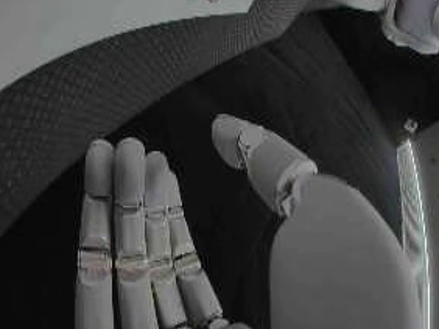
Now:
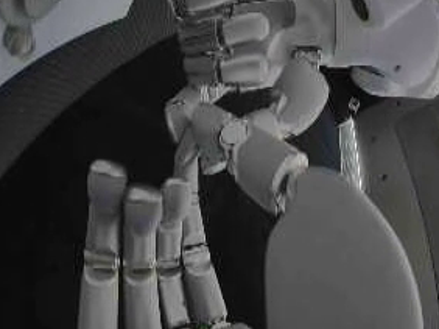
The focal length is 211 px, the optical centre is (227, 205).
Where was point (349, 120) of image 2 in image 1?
[407, 143]
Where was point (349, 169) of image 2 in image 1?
[409, 191]
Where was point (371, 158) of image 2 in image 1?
[431, 178]
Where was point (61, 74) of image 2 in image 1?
[202, 39]
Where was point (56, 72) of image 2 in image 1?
[201, 35]
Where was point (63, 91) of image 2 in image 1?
[197, 57]
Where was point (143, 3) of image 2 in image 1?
[256, 5]
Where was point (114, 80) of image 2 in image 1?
[198, 88]
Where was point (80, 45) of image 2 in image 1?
[219, 21]
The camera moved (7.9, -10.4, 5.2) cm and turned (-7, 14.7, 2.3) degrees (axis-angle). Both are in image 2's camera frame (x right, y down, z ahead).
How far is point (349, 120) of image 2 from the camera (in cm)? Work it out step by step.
Same point in image 1: (407, 143)
Lens distortion: too large to triangulate
Depth ≈ 249.6 cm
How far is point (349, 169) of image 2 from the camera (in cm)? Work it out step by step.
Same point in image 1: (409, 191)
Lens distortion: too large to triangulate
Depth ≈ 218.9 cm
